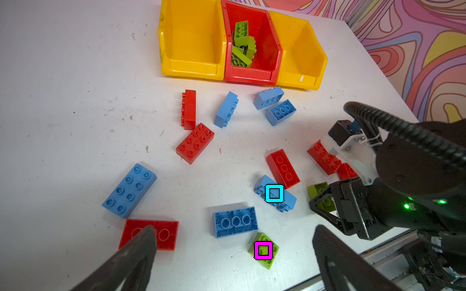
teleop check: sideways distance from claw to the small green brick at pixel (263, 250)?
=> 44 millimetres to the right
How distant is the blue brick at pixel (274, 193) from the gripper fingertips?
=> Approximately 182 millimetres
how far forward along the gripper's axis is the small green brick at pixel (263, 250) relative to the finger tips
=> Approximately 83 millimetres
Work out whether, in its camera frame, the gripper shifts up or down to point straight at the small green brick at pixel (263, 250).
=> Down
